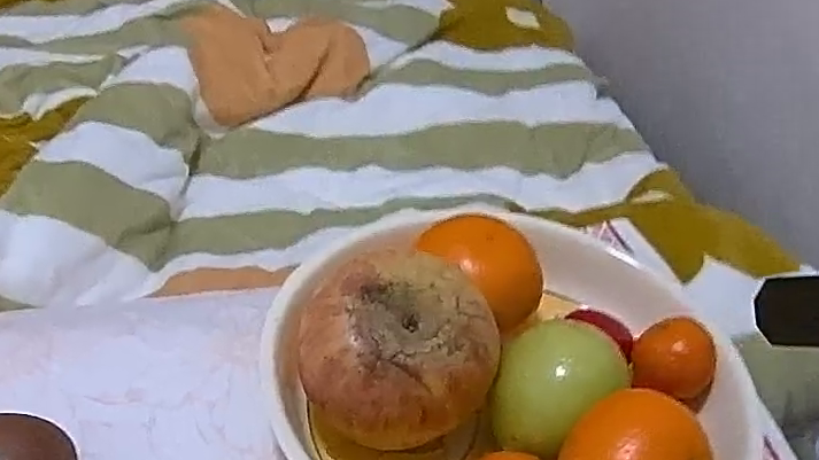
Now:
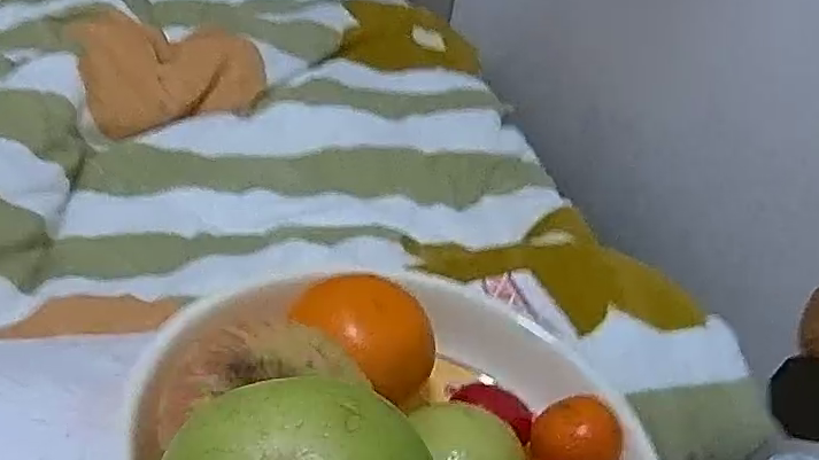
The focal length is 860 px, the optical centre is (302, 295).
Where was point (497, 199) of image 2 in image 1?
[598, 165]
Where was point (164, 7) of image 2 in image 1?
[266, 0]
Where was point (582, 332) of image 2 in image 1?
[683, 278]
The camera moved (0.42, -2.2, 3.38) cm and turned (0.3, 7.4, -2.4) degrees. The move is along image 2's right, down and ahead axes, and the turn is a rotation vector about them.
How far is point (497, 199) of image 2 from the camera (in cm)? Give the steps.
Match in image 1: (598, 165)
Lens distortion: too large to triangulate
Estimated depth ≈ 80.8 cm
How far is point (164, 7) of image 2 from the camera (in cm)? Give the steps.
Match in image 1: (266, 0)
Lens distortion: too large to triangulate
Estimated depth ≈ 105.0 cm
